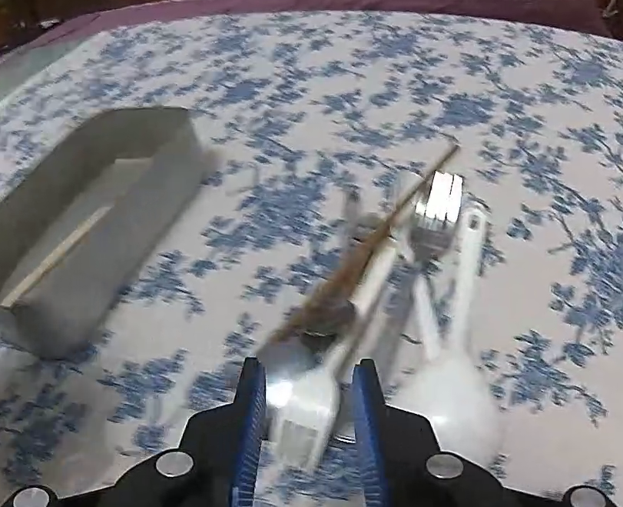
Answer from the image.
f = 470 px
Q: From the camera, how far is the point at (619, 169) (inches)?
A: 12.5 in
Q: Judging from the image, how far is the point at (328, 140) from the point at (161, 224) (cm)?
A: 15.4 cm
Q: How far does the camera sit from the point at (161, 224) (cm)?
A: 32.6 cm
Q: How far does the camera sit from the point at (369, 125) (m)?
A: 0.395 m
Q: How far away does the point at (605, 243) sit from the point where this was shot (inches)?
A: 10.5 in
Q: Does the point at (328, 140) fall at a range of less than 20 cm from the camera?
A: nope
